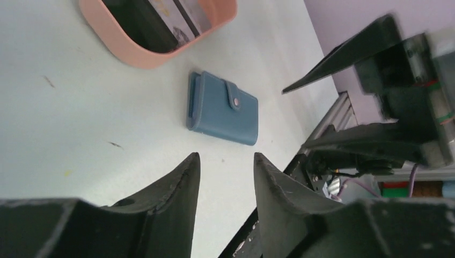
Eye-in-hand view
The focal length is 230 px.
How wide is the wallet at column 223, row 113, for grasping purposes, in cm? Return JSON. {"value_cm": 7.5}
I'd like the distance from the camera to the wallet at column 223, row 113. In cm, please. Return JSON. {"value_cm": 28.6}
